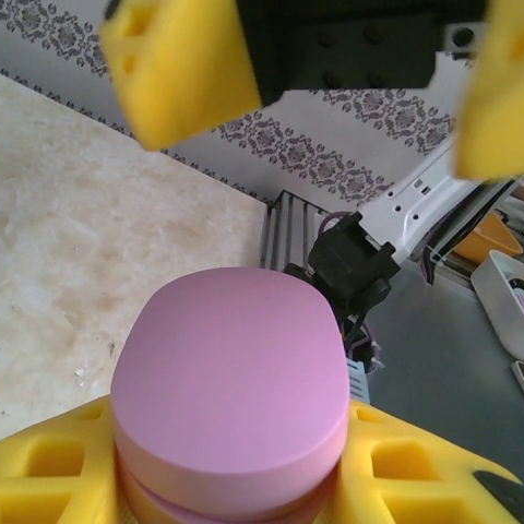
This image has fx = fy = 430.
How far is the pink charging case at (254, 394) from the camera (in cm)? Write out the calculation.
Physical size ≈ 3.7 cm
Edges: (111, 394), (348, 394)
Apparent size = 348 - 111 = 237 px
Depth = focal length · physical size / apparent size = 430 · 3.7 / 237 = 6.7 cm
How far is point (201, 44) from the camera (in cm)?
11.8
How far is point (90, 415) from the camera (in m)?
0.08
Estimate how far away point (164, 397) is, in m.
0.07
